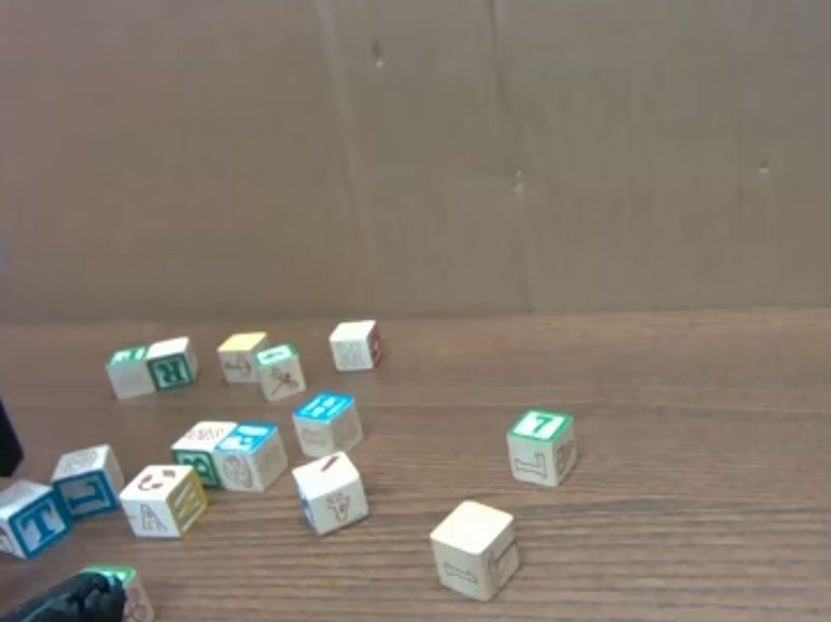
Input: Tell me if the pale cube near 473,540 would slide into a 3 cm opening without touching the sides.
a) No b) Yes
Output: a
